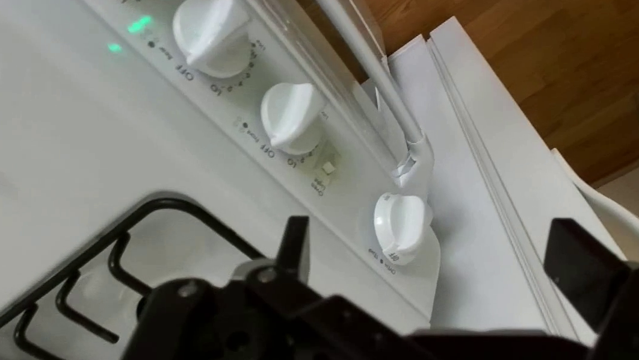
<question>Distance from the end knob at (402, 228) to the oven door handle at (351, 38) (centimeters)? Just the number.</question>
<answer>16.4</answer>
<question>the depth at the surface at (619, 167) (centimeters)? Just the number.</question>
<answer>135.2</answer>
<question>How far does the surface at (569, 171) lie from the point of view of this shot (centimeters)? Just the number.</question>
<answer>51.9</answer>
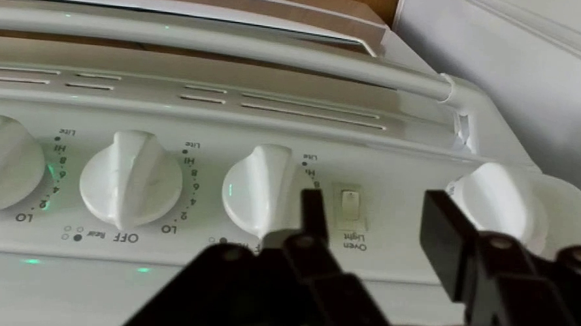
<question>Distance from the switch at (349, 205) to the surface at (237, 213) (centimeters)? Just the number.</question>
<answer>6.8</answer>
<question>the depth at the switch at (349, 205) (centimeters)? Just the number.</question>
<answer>27.3</answer>
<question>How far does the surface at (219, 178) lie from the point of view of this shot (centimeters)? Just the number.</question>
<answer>26.9</answer>
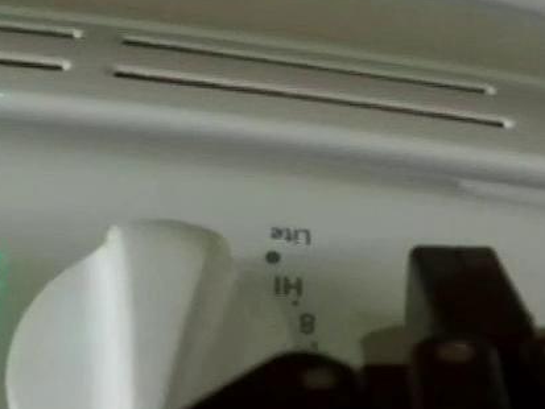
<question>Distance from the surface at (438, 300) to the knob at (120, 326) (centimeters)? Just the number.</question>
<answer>5.0</answer>
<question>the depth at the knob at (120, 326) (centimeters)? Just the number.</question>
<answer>15.5</answer>
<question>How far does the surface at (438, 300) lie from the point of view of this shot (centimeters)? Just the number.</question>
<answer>14.5</answer>
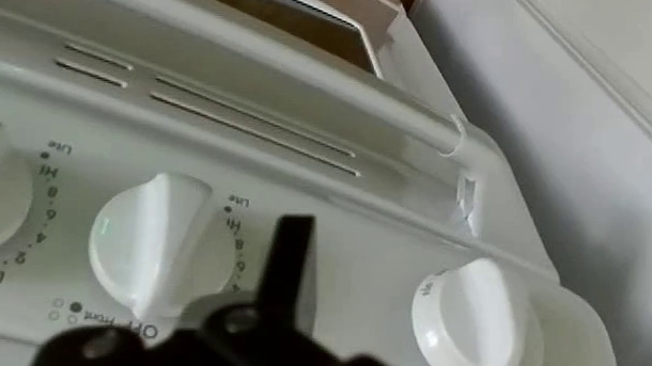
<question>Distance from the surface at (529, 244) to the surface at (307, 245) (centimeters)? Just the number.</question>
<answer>29.4</answer>
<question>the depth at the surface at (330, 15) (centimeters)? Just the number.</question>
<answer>67.2</answer>
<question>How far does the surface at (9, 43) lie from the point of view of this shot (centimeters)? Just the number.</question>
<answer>35.4</answer>
